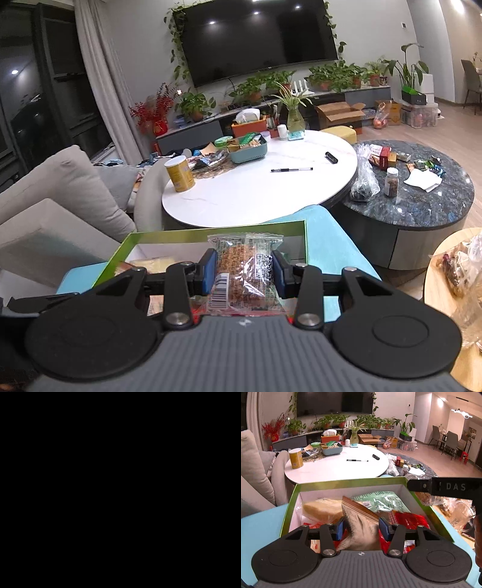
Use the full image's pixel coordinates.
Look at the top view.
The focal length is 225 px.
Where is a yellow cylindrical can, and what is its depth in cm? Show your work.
Position in the image: (180, 175)
Endpoints: (174, 157), (187, 190)
Span in the image = sqrt((187 - 174)^2 + (190 - 157)^2) = 35 px
True span: about 13.2 cm
Distance from the camera = focal length * true span / span in the image = 225 * 13.2 / 35 = 84.9 cm
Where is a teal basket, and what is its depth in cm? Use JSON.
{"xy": [249, 152], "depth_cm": 86.9}
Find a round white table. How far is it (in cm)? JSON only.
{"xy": [259, 193], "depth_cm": 66.5}
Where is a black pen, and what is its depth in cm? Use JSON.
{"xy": [291, 170], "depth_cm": 73.6}
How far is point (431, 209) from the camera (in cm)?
49.7
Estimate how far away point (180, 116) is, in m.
2.18
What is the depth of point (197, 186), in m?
0.83
